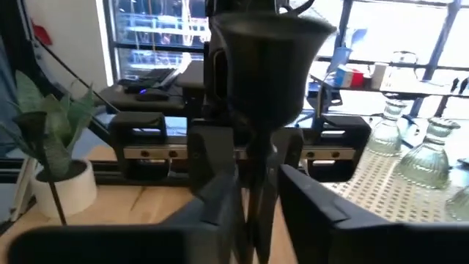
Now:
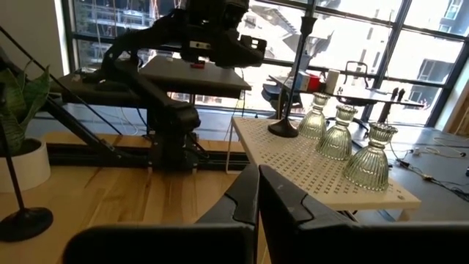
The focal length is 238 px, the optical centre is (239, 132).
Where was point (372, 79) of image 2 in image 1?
[423, 69]
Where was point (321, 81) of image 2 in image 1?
[365, 75]
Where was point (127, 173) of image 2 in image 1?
[172, 193]
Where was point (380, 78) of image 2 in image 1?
[433, 67]
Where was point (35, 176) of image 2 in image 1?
[82, 199]
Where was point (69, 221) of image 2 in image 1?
hidden
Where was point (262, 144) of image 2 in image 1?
hidden
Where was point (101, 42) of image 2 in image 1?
[139, 48]
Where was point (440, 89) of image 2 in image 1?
out of view
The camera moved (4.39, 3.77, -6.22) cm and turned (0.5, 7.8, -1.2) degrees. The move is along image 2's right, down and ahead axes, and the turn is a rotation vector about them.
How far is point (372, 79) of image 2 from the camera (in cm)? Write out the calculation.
Same point in image 1: (423, 69)
Lens distortion: small
Without the rotation = (423, 69) rotated by (-0.5, -7.8, 1.2) degrees = (377, 80)
Disparity in x = 377 − 372 = 5 px, too small to triangulate
Estimated depth ≈ 377.1 cm
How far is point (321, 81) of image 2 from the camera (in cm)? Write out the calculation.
Same point in image 1: (365, 75)
Lens distortion: small
Without the rotation = (365, 75) rotated by (-0.5, -7.8, 1.2) degrees = (327, 83)
Disparity in x = 327 − 321 = 6 px, too small to triangulate
Estimated depth ≈ 226.4 cm
